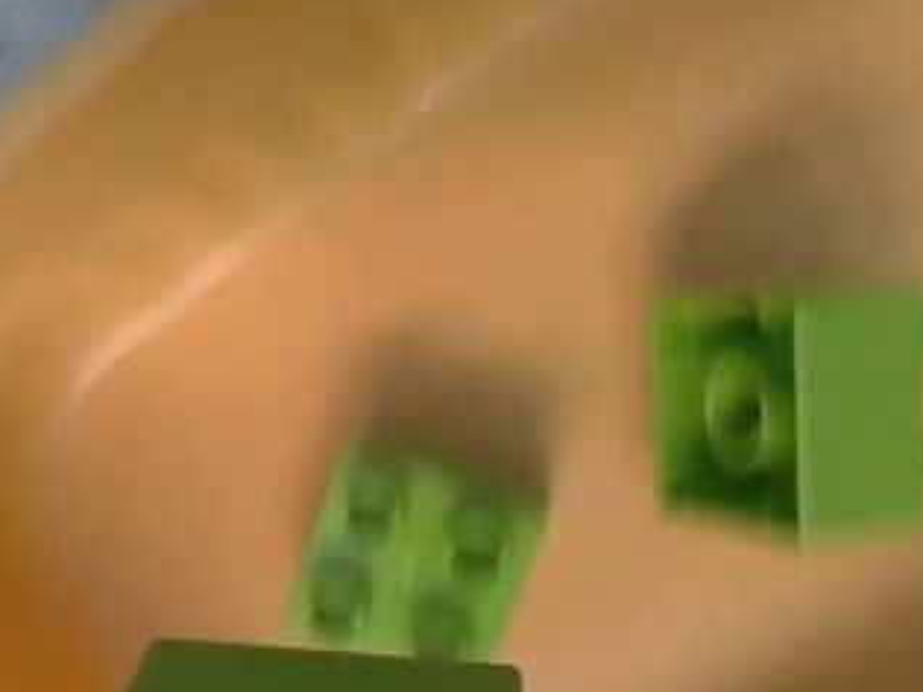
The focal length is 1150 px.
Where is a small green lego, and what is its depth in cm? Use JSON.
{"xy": [786, 394], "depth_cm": 14.3}
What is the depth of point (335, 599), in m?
0.177
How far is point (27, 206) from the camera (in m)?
0.140
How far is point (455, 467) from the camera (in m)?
0.184
